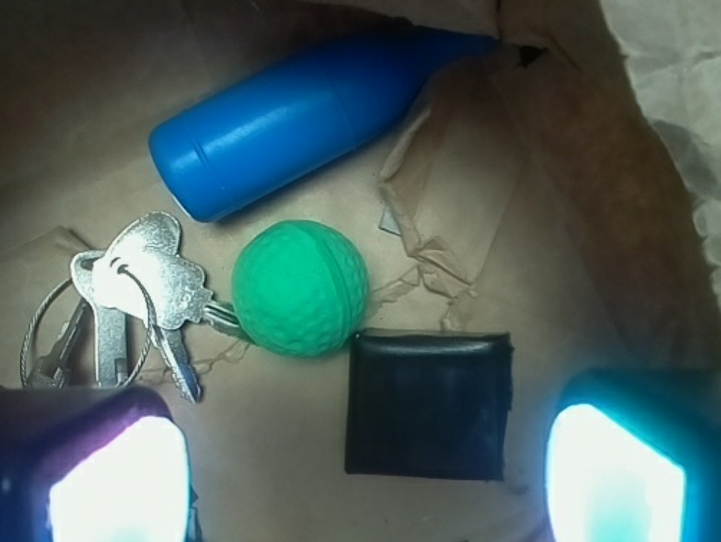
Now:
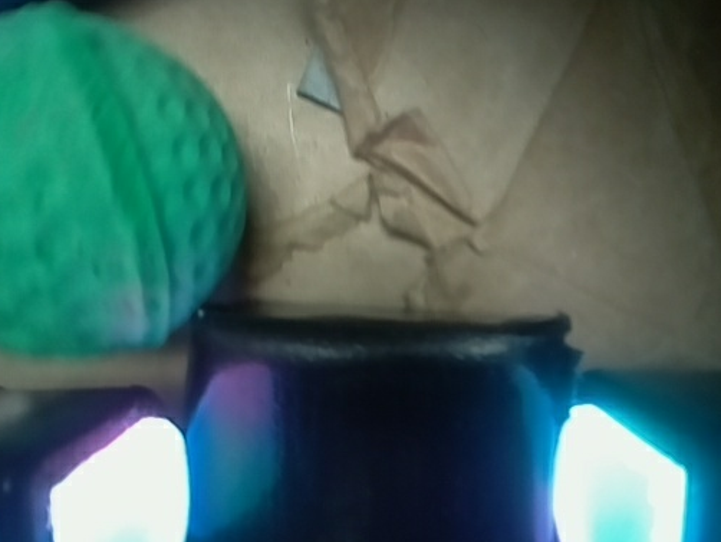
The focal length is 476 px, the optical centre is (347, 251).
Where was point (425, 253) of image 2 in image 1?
[448, 300]
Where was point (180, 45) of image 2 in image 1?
[322, 209]
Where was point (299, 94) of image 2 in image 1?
[379, 228]
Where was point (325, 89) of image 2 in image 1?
[392, 226]
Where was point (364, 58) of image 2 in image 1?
[410, 211]
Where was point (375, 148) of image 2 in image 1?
[419, 253]
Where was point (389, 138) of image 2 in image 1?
[426, 249]
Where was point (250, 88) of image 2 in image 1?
[357, 228]
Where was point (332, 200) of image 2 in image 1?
[400, 278]
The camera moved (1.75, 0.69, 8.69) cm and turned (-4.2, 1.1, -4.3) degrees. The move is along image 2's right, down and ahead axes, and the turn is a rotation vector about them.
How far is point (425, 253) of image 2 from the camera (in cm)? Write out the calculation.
In image 1: (448, 300)
Lens distortion: small
Without the rotation = (448, 300) rotated by (4.2, -1.1, 4.3) degrees = (435, 272)
Shift in y = 272 - 253 = 19 px
Pixels from centre = 272 - 251 = 21 px
Depth = (focal length * move down - pixels from centre * move ahead) / shift = (476 * 0.69 - 21 * 8.69) / 19 = (328.44 - 182.49) / 19 = 145.95 / 19 = 7.7 cm
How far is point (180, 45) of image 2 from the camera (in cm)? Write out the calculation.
In image 1: (322, 209)
Lens distortion: small
Without the rotation = (322, 209) rotated by (4.2, -1.1, 4.3) degrees = (317, 171)
Shift in x = 317 - 180 = 137 px
Pixels from centre = 317 - 347 = -30 px
Depth = (focal length * move right - pixels from centre * move ahead) / shift = (476 * 1.75 - (-30) * 8.69) / 137 = (833 - (-260.7)) / 137 = 1093.7 / 137 = 8.0 cm
